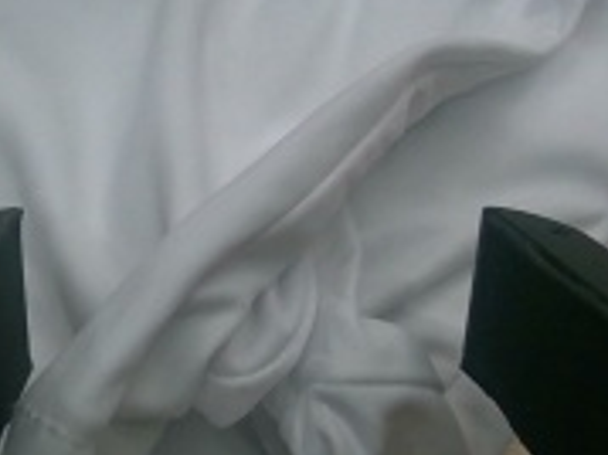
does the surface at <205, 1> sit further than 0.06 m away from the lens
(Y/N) Y
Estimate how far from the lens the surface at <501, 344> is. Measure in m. 0.090 m
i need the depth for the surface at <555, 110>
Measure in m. 0.113 m
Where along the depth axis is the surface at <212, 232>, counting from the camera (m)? 0.079 m
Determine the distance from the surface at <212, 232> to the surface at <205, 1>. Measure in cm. 7.2 cm
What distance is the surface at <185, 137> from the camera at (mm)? 110 mm
